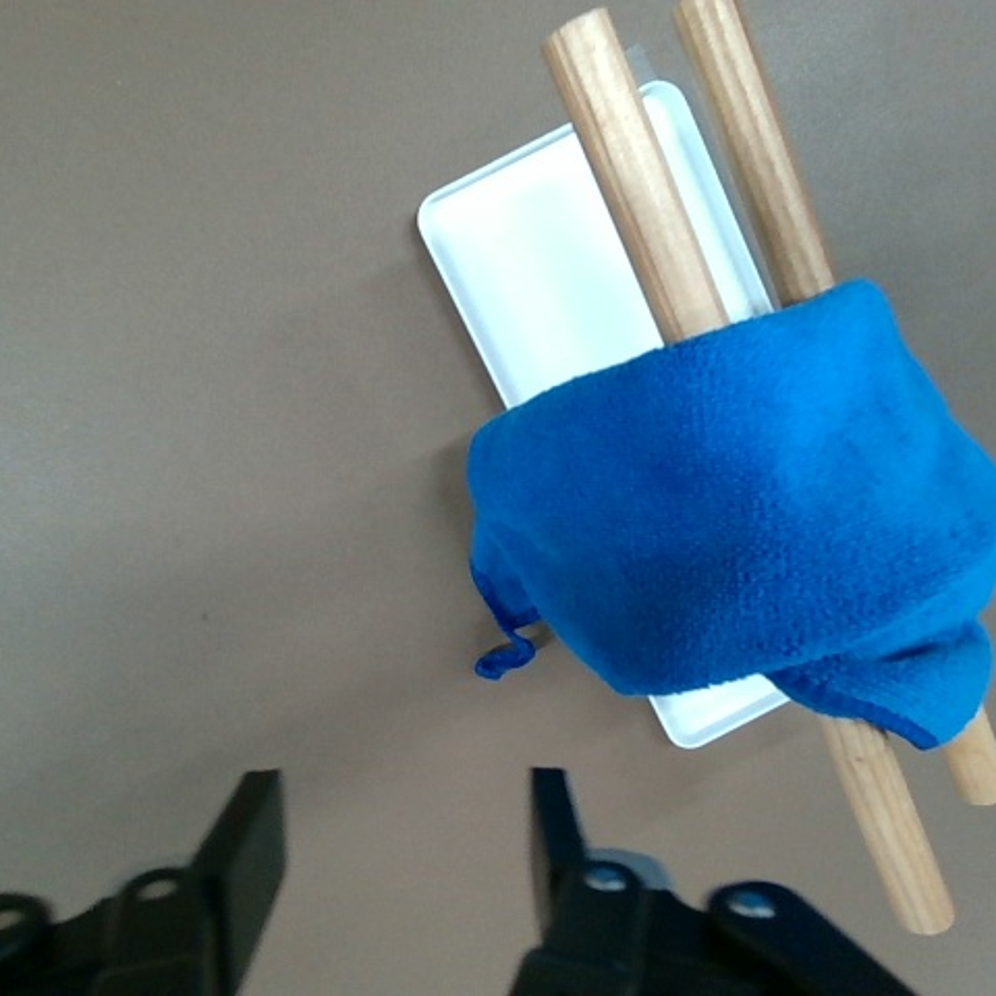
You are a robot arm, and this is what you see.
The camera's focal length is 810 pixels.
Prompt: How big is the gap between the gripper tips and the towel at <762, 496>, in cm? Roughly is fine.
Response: 10cm

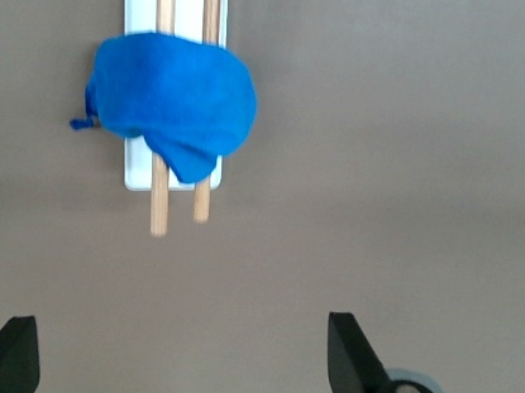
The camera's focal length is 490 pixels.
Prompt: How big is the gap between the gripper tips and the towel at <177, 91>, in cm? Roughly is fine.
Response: 24cm

